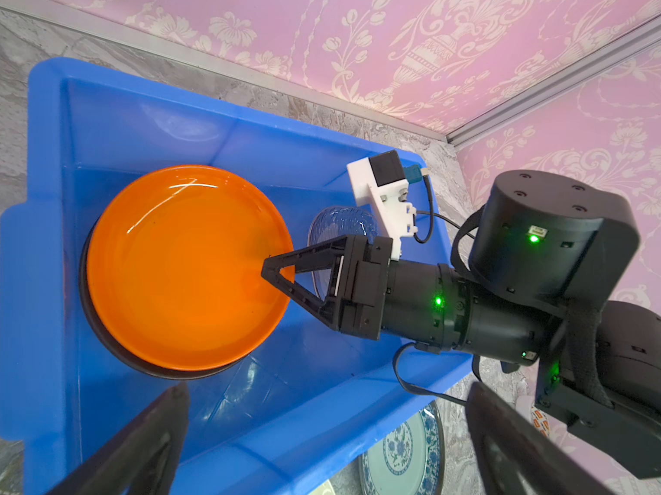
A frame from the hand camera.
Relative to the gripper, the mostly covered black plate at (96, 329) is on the left.
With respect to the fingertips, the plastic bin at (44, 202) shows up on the left side of the frame.
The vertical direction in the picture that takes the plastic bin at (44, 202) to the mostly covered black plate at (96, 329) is down.
